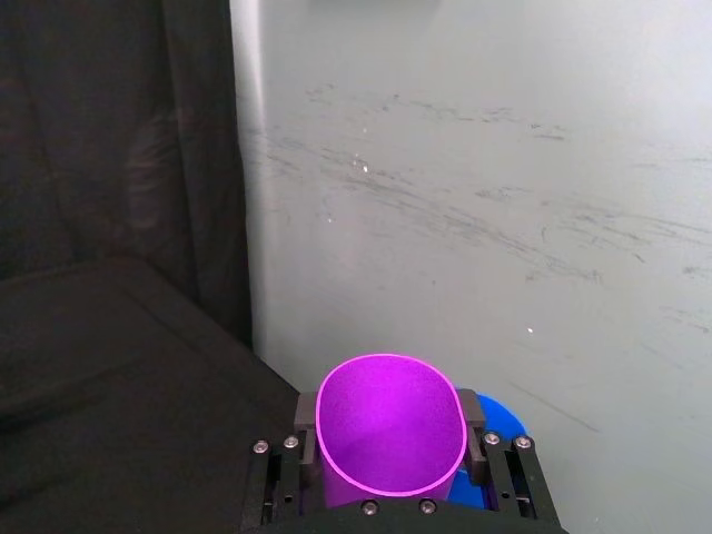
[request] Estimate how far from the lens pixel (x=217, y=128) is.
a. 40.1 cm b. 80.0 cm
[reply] b
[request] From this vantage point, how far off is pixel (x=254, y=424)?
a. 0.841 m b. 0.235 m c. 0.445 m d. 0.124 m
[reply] c
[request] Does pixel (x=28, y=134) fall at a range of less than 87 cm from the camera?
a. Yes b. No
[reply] a
